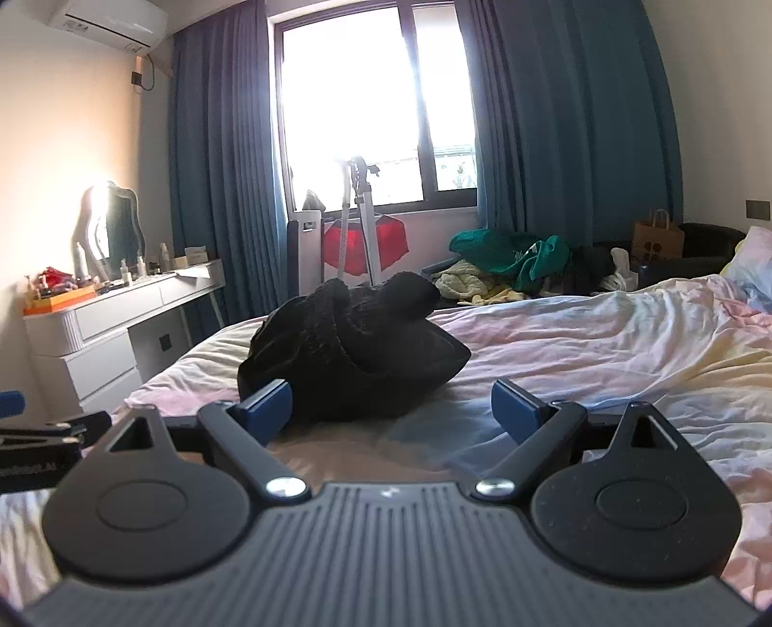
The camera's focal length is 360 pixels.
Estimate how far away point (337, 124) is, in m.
1.987
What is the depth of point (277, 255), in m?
1.940
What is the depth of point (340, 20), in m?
1.801
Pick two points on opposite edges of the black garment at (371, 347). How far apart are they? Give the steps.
Actual size ≈ 28.5 cm
Endpoints: (246, 360), (456, 339)
Size in the image = √((456 - 246)² + (360 - 339)²) = 211 px
